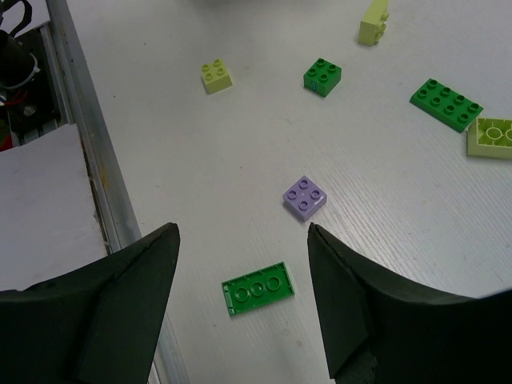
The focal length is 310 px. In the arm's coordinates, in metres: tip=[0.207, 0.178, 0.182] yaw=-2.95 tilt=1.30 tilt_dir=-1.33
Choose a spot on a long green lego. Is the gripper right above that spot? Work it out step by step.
Long green lego: pixel (254, 290)
Where the gripper would land: (278, 281)
Offset right in the image ≈ -0.024 m
Offset up in the image ≈ -0.007 m
Image right, in the arm's axes = (cos(yaw), sin(yaw)) = (cos(-2.95), sin(-2.95)) = (-0.982, -0.190)
Image up, in the arm's axes = (-sin(yaw), cos(yaw)) = (0.190, -0.982)
Move = offset right · image right + offset up · image up = -0.024 · (-0.982, -0.190) + (-0.007) · (0.190, -0.982) = (0.022, 0.011) m
Goal = tip + move = (0.207, 0.178) + (0.022, 0.011) = (0.229, 0.189) m
Distance to move = √(0.022² + 0.011²) = 0.025 m
Lined up (within 0.02 m)? 0.025 ≥ 0.02, so no
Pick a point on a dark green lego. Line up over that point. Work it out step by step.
Dark green lego: pixel (434, 98)
Where the gripper would land: (278, 281)
Offset right in the image ≈ 0.172 m
Offset up in the image ≈ 0.186 m
Image right, in the arm's axes = (cos(yaw), sin(yaw)) = (cos(-2.95), sin(-2.95)) = (-0.982, -0.190)
Image up, in the arm's axes = (-sin(yaw), cos(yaw)) = (0.190, -0.982)
Move = offset right · image right + offset up · image up = 0.172 · (-0.982, -0.190) + 0.186 · (0.190, -0.982) = (-0.134, -0.215) m
Goal = tip + move = (0.207, 0.178) + (-0.134, -0.215) = (0.073, -0.037) m
Distance to move = √((-0.134)² + (-0.215)²) = 0.253 m
Lined up before the move (within 0.02 m)? 0.253 ≥ 0.02, so no
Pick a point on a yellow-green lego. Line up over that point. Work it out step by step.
Yellow-green lego: pixel (372, 27)
Where the gripper would land: (278, 281)
Offset right in the image ≈ 0.119 m
Offset up in the image ≈ 0.282 m
Image right, in the arm's axes = (cos(yaw), sin(yaw)) = (cos(-2.95), sin(-2.95)) = (-0.982, -0.190)
Image up, in the arm's axes = (-sin(yaw), cos(yaw)) = (0.190, -0.982)
Move = offset right · image right + offset up · image up = 0.119 · (-0.982, -0.190) + 0.282 · (0.190, -0.982) = (-0.063, -0.300) m
Goal = tip + move = (0.207, 0.178) + (-0.063, -0.300) = (0.144, -0.122) m
Distance to move = √((-0.063)² + (-0.300)²) = 0.307 m
Lined up before the move (within 0.02 m)? 0.307 ≥ 0.02, so no
